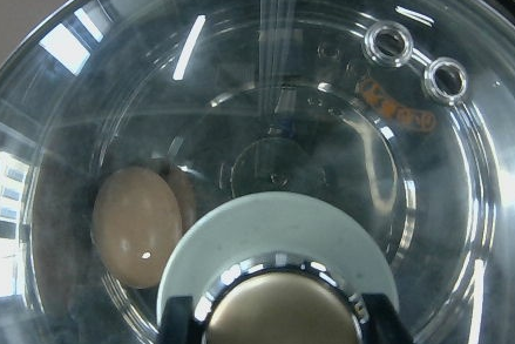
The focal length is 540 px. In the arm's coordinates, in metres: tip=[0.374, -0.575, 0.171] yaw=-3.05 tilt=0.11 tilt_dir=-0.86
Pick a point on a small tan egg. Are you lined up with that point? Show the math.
Small tan egg: pixel (136, 222)
Where the gripper would land: (276, 326)
Error right in the picture ≈ -0.064 m
Error up in the picture ≈ 0.014 m
Picture right, in the arm's axes = (cos(yaw), sin(yaw)) = (cos(-3.05), sin(-3.05)) = (-0.996, -0.091)
Picture up, in the arm's axes = (-sin(yaw), cos(yaw)) = (0.091, -0.996)
Move = error right * picture right + error up * picture up = -0.064 * (-0.996, -0.091) + 0.014 * (0.091, -0.996) = (0.065, -0.008) m
Goal = tip + move = (0.374, -0.575) + (0.065, -0.008) = (0.439, -0.583) m
Distance to move = sqrt(0.065^2 + (-0.008)^2) = 0.065 m
Lined up (within 0.02 m)? 0.065 >= 0.02, so no
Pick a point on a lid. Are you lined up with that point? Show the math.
Lid: pixel (343, 105)
Where the gripper would land: (276, 326)
Error right in the picture ≈ 0.035 m
Error up in the picture ≈ 0.067 m
Picture right, in the arm's axes = (cos(yaw), sin(yaw)) = (cos(-3.05), sin(-3.05)) = (-0.996, -0.091)
Picture up, in the arm's axes = (-sin(yaw), cos(yaw)) = (0.091, -0.996)
Move = error right * picture right + error up * picture up = 0.035 * (-0.996, -0.091) + 0.067 * (0.091, -0.996) = (-0.029, -0.070) m
Goal = tip + move = (0.374, -0.575) + (-0.029, -0.070) = (0.345, -0.645) m
Distance to move = sqrt((-0.029)^2 + (-0.070)^2) = 0.076 m
Lined up (within 0.02 m)? 0.076 >= 0.02, so no
